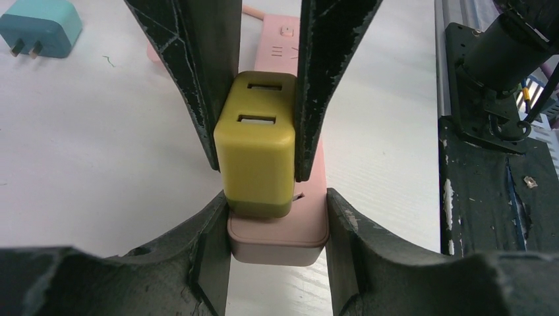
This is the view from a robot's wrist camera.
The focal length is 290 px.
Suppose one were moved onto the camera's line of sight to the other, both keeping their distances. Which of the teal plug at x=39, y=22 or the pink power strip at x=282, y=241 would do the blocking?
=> The pink power strip
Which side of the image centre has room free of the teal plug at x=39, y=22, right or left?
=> Right
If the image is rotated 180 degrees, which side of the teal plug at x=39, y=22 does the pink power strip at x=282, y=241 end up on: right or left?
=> Left
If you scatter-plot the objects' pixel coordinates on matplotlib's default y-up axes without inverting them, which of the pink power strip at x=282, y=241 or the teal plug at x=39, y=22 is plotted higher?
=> The pink power strip
